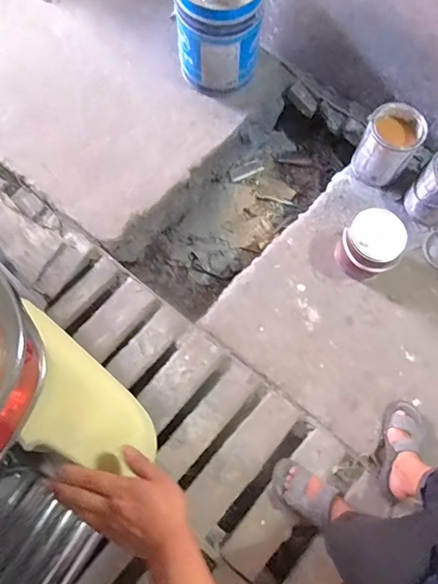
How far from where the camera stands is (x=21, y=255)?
1422 mm

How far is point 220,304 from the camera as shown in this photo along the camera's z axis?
4.453 feet

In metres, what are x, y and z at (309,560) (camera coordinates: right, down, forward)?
(0.240, 0.708, 1.158)

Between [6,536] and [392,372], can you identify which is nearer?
[6,536]

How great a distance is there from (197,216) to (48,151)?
1.831ft

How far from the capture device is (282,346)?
1.308m

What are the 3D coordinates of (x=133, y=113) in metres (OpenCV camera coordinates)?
(-0.291, -0.614, 1.565)

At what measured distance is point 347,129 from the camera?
1.625m

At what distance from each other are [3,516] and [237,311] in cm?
83.6

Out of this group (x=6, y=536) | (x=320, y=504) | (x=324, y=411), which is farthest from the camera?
(x=324, y=411)

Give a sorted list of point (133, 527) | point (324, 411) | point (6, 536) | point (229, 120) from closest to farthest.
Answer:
point (133, 527), point (6, 536), point (324, 411), point (229, 120)

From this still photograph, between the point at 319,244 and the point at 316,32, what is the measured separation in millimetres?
717

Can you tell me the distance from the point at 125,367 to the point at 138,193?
0.576 meters

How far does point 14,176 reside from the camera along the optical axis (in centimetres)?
153.0

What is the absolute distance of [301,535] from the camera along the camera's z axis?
3.847 feet

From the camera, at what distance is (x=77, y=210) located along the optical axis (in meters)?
1.503

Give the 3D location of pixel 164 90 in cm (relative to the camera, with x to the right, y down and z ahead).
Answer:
(-19.1, -71.0, 160.2)

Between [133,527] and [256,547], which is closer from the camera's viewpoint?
[133,527]

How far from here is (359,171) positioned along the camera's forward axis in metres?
1.473

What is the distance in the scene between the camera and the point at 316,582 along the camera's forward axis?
3.736ft

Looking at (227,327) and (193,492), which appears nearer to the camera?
(193,492)

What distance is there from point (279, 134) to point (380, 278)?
0.751m

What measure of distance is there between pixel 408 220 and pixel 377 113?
358mm
